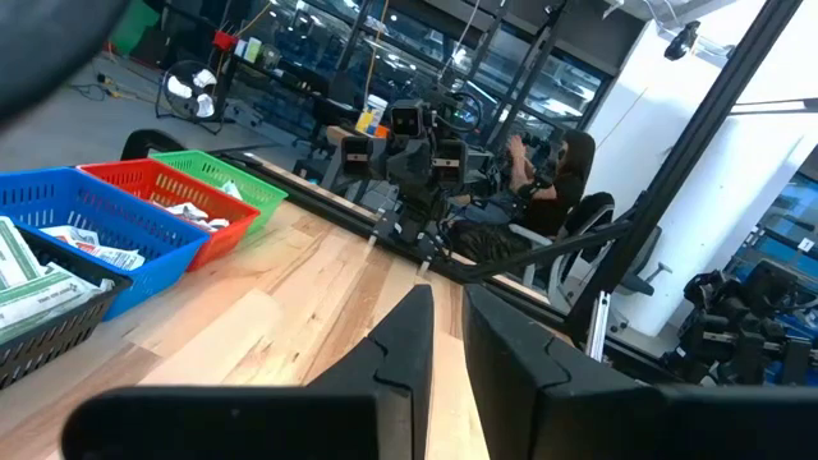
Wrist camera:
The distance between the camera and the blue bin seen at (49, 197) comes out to 37.6 cm.
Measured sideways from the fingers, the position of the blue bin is 34.4 cm left.
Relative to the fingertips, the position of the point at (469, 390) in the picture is lower.
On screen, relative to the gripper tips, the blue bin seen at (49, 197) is higher.
